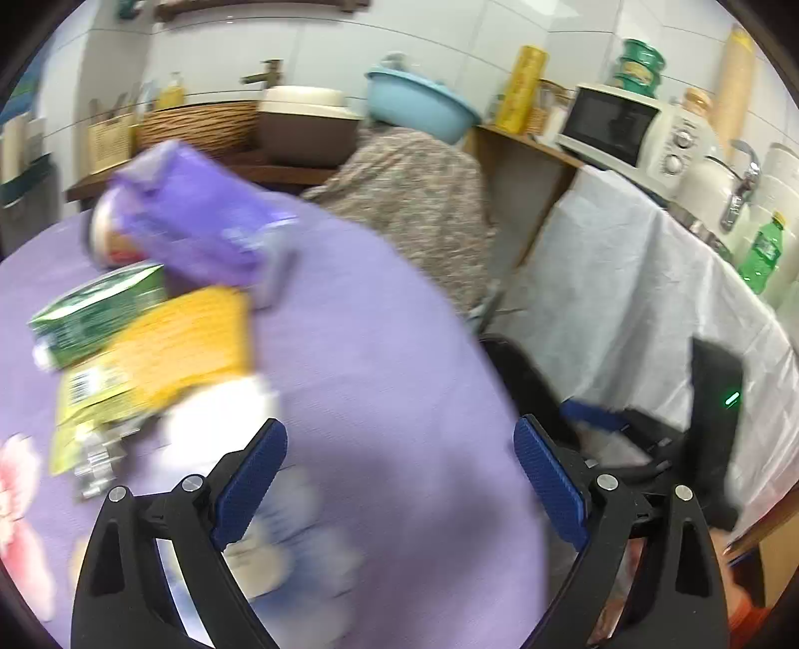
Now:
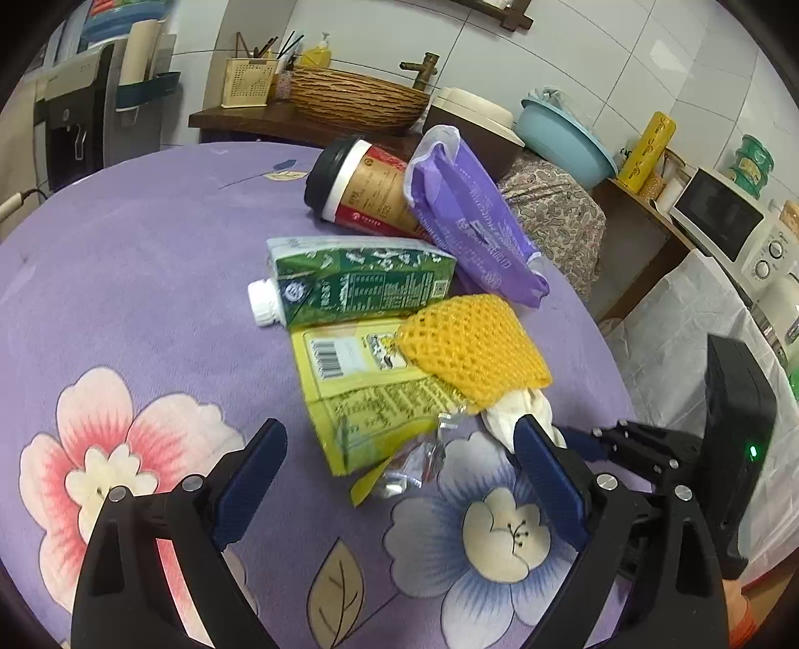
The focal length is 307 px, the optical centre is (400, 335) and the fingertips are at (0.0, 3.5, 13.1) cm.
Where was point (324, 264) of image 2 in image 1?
[57, 313]
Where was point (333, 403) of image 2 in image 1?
[70, 423]
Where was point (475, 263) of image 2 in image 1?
[178, 262]
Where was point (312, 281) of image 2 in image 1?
[55, 329]
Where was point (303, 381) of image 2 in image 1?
[59, 410]
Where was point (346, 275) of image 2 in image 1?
[74, 315]
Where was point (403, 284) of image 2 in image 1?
[117, 307]
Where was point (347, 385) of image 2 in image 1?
[81, 406]
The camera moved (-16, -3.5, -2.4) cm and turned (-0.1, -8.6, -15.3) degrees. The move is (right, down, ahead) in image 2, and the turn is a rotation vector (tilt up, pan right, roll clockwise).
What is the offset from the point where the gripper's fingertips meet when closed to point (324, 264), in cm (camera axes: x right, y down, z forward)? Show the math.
In image 1: (57, 313)
Lens distortion: too large to triangulate
Depth by eye ~ 16.0 cm
Right of the camera ~ -4.1 cm
Down from the camera ~ -3.9 cm
Offset = (right, down, depth) - fingertips = (-4.1, -3.9, 16.0) - (0.0, 3.5, 13.1) = (-4.1, -7.4, 2.9) cm
Would closing now pinch that exact spot? no
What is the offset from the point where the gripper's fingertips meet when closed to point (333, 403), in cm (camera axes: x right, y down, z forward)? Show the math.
In image 1: (70, 423)
Lens distortion: too large to triangulate
Depth by eye ~ 15.3 cm
Right of the camera ~ -3.5 cm
Down from the camera ~ 3.5 cm
Offset = (right, down, depth) - fingertips = (-3.5, 3.5, 15.3) - (0.0, 3.5, 13.1) = (-3.5, 0.0, 2.2) cm
Would closing now pinch that exact spot? no
